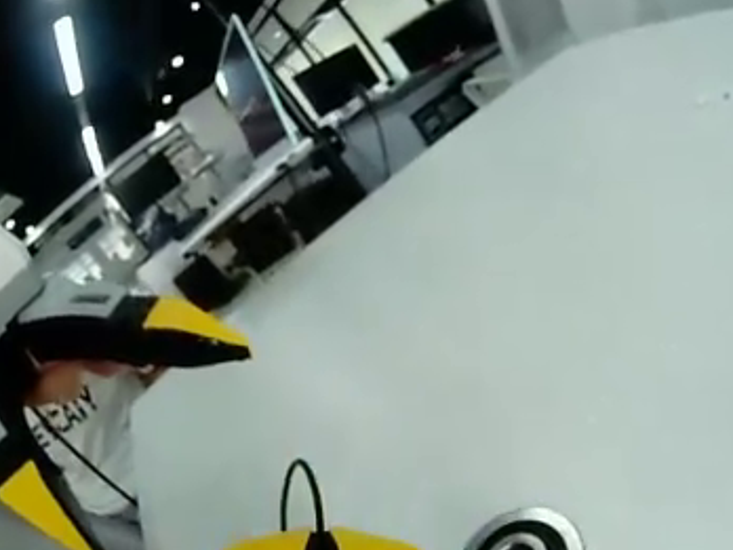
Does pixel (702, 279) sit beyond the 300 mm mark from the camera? No.
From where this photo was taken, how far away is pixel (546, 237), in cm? 29 cm, roughly.
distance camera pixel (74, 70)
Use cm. It's 224 cm away.
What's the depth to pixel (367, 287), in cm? Pixel (367, 287) sits about 38 cm away.
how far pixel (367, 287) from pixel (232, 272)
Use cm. I'd say 307 cm.
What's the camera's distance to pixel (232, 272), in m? 3.28 m, roughly.
